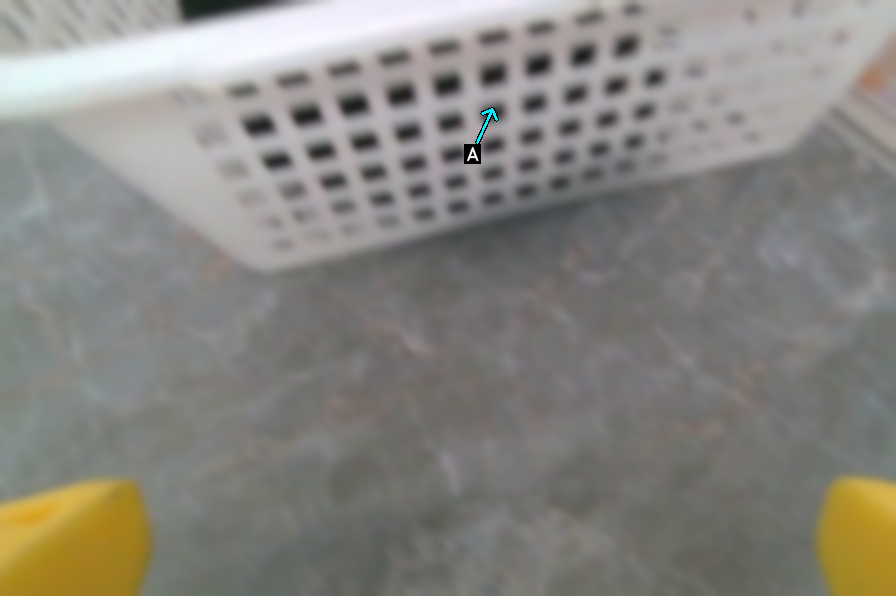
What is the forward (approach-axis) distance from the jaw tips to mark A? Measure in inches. 3.7 inches
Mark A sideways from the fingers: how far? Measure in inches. 0.1 inches to the right
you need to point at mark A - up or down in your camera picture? up
